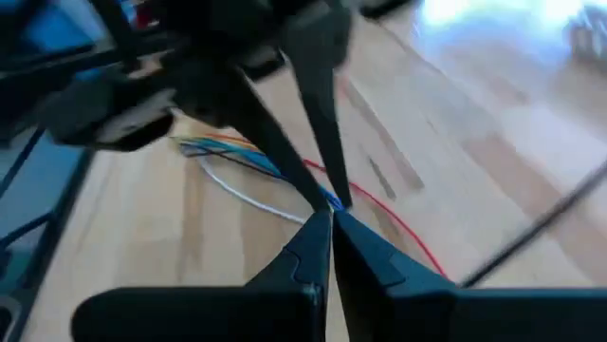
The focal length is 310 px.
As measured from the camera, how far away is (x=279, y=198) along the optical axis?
0.758ft

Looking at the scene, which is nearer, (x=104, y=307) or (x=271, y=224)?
(x=104, y=307)

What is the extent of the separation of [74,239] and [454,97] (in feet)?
1.12

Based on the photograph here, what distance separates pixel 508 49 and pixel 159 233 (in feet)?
1.26

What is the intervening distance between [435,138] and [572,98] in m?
0.12

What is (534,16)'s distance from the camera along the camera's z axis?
368mm

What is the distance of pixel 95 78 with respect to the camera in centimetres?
12.5

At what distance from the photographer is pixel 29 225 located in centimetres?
23.7

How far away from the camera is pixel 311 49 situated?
123 mm

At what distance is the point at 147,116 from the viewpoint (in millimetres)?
142

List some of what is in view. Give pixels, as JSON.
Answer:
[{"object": "red wire", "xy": [410, 229]}]

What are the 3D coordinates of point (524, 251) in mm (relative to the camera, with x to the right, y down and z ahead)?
(126, 45, 173)

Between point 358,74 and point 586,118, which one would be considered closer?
point 586,118

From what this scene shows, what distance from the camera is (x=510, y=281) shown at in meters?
0.16

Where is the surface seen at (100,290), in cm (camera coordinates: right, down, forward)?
(-13.4, 7.8, 20.0)

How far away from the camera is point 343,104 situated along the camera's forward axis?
30.4cm

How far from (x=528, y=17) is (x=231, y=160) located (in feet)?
1.28

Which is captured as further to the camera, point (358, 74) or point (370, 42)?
point (370, 42)
